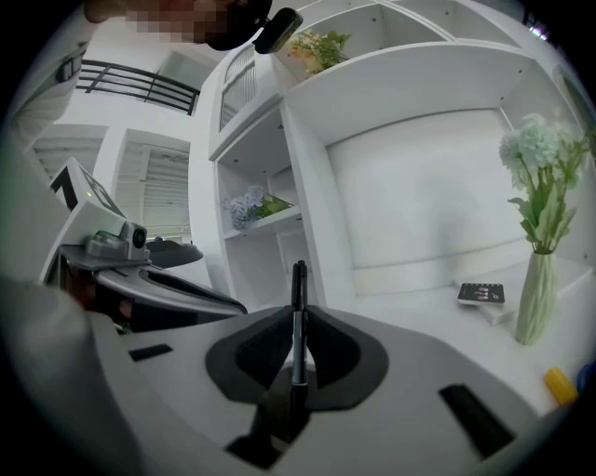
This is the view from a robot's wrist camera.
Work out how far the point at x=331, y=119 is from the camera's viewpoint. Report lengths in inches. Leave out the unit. 12.2
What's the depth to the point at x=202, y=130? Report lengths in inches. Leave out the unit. 40.2
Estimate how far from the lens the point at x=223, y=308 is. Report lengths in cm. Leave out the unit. 8.4
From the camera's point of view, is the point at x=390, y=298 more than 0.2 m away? Yes.
